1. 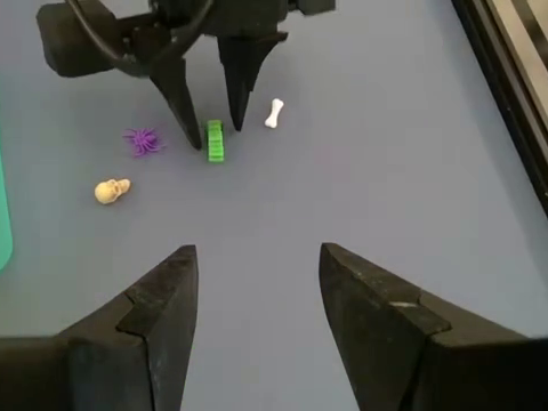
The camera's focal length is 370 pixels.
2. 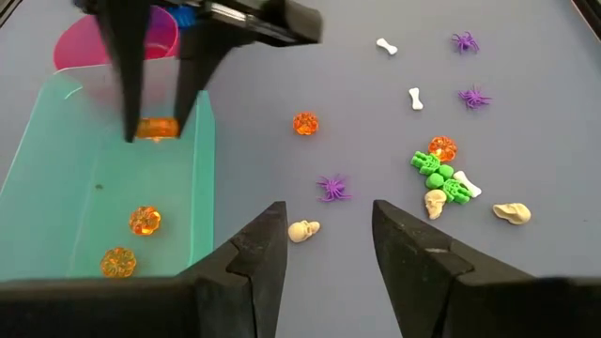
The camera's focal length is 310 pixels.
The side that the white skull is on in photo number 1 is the left.
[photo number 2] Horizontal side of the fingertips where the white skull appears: right
